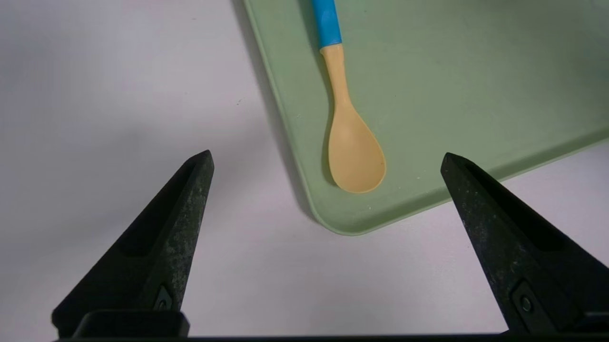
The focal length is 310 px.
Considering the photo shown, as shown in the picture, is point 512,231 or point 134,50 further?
point 134,50

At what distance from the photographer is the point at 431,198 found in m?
0.240

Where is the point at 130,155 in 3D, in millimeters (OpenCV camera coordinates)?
(-117, -12, 205)

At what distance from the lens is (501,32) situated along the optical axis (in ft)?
0.778

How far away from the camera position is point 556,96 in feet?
0.824

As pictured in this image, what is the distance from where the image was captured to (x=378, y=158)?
0.222 meters

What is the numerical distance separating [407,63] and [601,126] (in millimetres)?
186

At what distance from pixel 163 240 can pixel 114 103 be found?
0.164 m

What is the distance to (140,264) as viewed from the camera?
0.234 ft

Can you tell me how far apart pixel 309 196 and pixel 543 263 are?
15.7 centimetres

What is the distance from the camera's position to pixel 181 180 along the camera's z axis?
0.327 ft

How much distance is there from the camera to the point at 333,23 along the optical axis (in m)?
0.200

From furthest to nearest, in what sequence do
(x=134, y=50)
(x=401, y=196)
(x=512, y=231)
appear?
(x=401, y=196), (x=134, y=50), (x=512, y=231)

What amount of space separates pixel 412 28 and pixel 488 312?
0.246 m

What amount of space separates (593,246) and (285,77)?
0.310 metres

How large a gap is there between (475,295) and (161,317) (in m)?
0.279

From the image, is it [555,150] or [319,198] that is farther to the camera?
[555,150]

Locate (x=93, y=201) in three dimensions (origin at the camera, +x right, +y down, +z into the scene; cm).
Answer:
(-14.2, 1.9, 20.4)

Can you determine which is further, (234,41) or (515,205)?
(234,41)

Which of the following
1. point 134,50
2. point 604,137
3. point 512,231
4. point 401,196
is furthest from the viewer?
point 604,137

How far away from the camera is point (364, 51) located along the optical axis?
0.725 ft

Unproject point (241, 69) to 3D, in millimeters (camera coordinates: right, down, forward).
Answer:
(-43, -72, 211)

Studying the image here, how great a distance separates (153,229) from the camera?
0.081 metres
